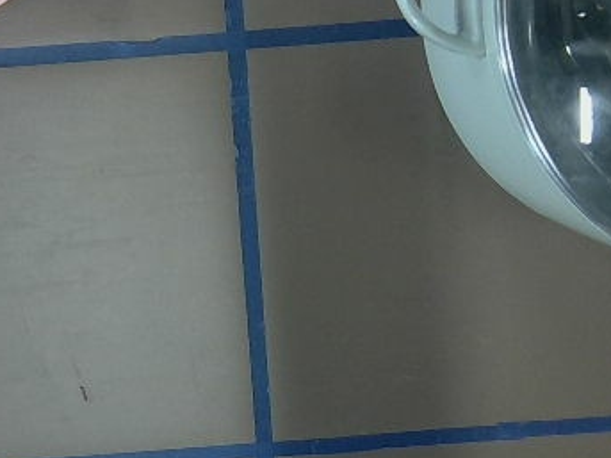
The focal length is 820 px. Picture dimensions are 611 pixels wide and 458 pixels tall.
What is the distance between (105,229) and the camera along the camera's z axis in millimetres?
451

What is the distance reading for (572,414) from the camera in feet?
1.633

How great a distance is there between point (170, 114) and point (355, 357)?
173mm

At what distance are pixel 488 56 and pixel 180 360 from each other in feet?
0.822

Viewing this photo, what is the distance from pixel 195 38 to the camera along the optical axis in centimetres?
43.1

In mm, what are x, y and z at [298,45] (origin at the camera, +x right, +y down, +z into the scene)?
(-4, -98, 436)

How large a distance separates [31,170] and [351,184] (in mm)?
176

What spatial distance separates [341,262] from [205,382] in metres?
0.104

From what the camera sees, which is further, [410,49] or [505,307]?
[505,307]

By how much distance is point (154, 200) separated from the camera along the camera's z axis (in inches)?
17.68

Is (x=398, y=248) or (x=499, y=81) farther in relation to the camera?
(x=398, y=248)

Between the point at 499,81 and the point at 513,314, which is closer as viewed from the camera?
the point at 499,81

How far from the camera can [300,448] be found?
19.29 inches

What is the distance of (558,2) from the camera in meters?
0.404

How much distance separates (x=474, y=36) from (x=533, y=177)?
0.211 feet

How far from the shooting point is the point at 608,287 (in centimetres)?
48.1

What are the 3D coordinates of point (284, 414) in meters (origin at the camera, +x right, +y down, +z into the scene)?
(-0.013, 0.107, 0.484)

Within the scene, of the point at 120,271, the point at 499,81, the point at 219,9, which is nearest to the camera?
the point at 499,81

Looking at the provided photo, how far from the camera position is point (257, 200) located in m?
0.454

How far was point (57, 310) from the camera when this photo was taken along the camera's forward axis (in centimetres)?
46.0

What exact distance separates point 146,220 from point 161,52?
0.092 m

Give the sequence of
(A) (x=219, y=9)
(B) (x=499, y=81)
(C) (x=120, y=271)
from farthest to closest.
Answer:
(C) (x=120, y=271)
(A) (x=219, y=9)
(B) (x=499, y=81)

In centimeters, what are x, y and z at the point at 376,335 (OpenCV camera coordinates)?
(4.0, 6.1, 47.7)
